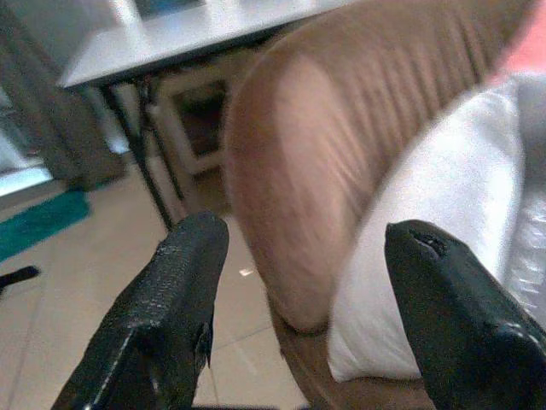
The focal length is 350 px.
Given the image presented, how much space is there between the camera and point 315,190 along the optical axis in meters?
0.496

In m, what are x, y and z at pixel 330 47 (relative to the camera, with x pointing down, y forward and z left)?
(-0.276, 0.614, -0.092)

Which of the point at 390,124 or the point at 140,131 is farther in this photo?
the point at 140,131

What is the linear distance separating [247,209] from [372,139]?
11.42 inches

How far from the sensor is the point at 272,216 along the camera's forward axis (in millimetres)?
460

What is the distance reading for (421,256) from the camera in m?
0.079

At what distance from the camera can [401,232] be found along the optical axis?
0.290 feet

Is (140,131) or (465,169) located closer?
(465,169)

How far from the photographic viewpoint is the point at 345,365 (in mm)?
438

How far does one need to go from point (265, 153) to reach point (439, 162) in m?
0.223

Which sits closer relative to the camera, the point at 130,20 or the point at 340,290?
the point at 340,290

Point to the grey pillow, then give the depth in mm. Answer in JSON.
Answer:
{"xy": [444, 214], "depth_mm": 366}

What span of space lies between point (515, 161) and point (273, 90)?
34.5 centimetres

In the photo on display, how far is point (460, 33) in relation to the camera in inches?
25.88

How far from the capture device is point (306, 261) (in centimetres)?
46.8

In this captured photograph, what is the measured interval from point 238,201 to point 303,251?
111 mm

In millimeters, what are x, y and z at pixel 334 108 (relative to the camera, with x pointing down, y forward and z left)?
(-161, 584, -95)

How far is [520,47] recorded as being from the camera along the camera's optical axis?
571 millimetres
